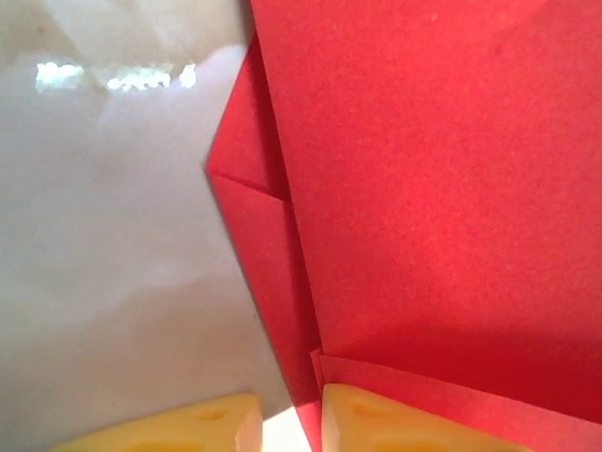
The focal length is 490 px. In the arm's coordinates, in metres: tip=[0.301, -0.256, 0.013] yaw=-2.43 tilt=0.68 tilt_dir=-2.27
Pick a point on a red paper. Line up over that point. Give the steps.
Red paper: at (480, 82)
Spot straight below the gripper: (285, 404)
Offset right in the image ≈ 0.012 m
Offset up in the image ≈ 0.061 m
Image right, in the arm's axes = (cos(yaw), sin(yaw)) = (cos(-2.43), sin(-2.43)) = (-0.757, -0.653)
Image up, in the arm's axes = (-sin(yaw), cos(yaw)) = (0.653, -0.757)
Move = offset right · image right + offset up · image up = 0.012 · (-0.757, -0.653) + 0.061 · (0.653, -0.757) = (0.031, -0.054) m
Goal = tip + move = (0.301, -0.256) + (0.031, -0.054) = (0.332, -0.310) m
Distance to move = √(0.031² + (-0.054)²) = 0.062 m
Lined up to begin with (within 0.02 m)? 0.062 ≥ 0.02, so no
